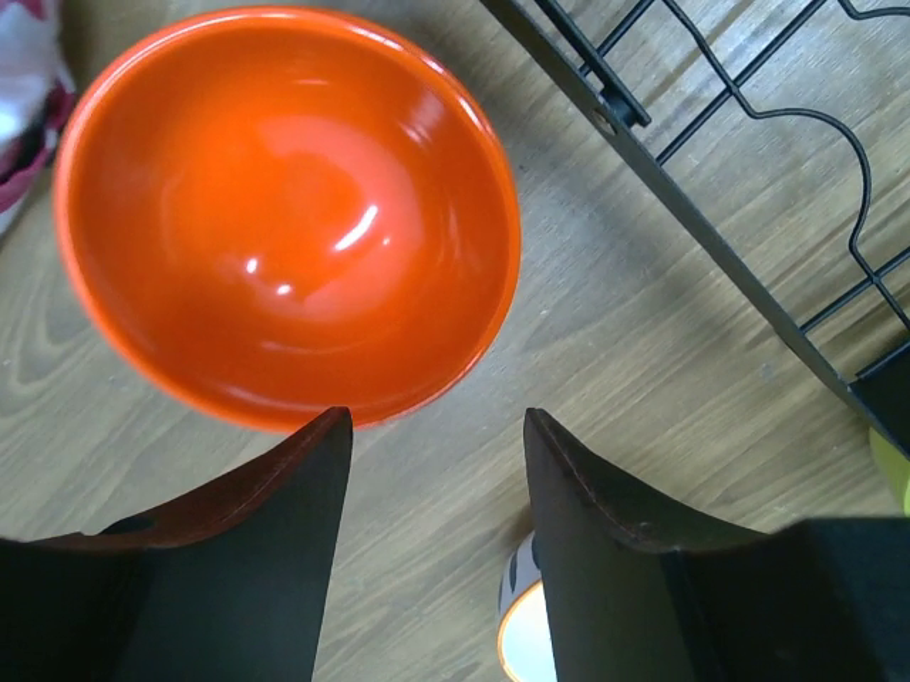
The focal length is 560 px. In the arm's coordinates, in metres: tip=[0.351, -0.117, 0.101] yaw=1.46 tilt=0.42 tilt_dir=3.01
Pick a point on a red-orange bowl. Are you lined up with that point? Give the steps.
Red-orange bowl: pixel (286, 202)
Spot straight below the gripper: (436, 384)
Error right in the image ≈ -0.046 m
Error up in the image ≈ 0.047 m
Image right, in the arm's axes = (cos(yaw), sin(yaw)) = (cos(1.46), sin(1.46)) = (0.111, 0.994)
Image up, in the arm's axes = (-sin(yaw), cos(yaw)) = (-0.994, 0.111)
Move = error right · image right + error up · image up = -0.046 · (0.111, 0.994) + 0.047 · (-0.994, 0.111) = (-0.052, -0.041) m
Target = tip + move = (0.351, -0.117) + (-0.052, -0.041) = (0.299, -0.158) m
Distance to move = √((-0.052)² + (-0.041)²) = 0.066 m
Lined up (within 0.02 m)? 0.066 ≥ 0.02, so no
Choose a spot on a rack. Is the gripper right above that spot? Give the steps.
Rack: pixel (876, 394)
Spot straight below the gripper: (436, 384)
Error right in the image ≈ 0.159 m
Error up in the image ≈ -0.023 m
Image right, in the arm's axes = (cos(yaw), sin(yaw)) = (cos(1.46), sin(1.46)) = (0.111, 0.994)
Image up, in the arm's axes = (-sin(yaw), cos(yaw)) = (-0.994, 0.111)
Move = error right · image right + error up · image up = 0.159 · (0.111, 0.994) + (-0.023) · (-0.994, 0.111) = (0.041, 0.155) m
Target = tip + move = (0.351, -0.117) + (0.041, 0.155) = (0.392, 0.038) m
Distance to move = √(0.041² + 0.155²) = 0.160 m
Lined up (within 0.02 m)? 0.160 ≥ 0.02, so no
